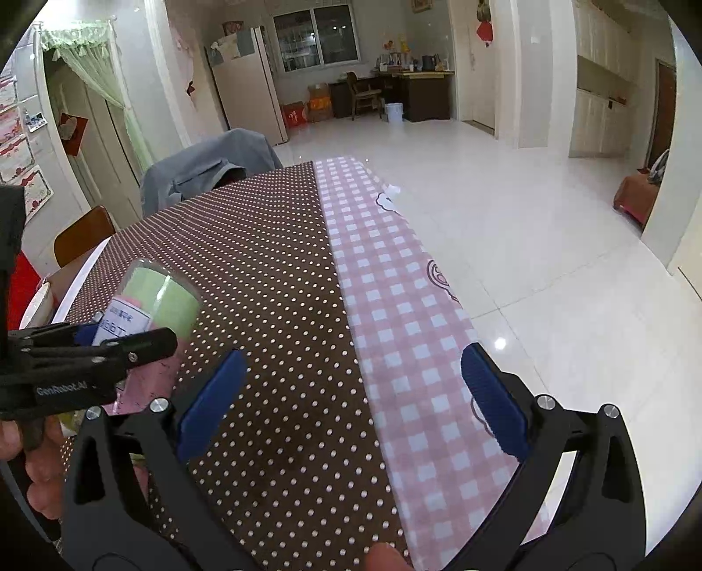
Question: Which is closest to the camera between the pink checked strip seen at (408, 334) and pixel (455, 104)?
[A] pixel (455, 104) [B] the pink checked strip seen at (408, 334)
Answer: B

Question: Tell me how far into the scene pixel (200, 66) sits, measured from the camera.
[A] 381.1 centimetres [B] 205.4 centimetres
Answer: B

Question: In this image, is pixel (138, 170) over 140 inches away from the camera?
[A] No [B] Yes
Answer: A

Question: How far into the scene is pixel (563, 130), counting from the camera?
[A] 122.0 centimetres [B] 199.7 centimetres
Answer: B

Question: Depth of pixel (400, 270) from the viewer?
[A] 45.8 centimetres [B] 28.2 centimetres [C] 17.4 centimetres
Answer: B

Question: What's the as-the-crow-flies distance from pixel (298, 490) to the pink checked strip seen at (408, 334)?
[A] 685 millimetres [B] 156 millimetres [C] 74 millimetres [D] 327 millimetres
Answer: B

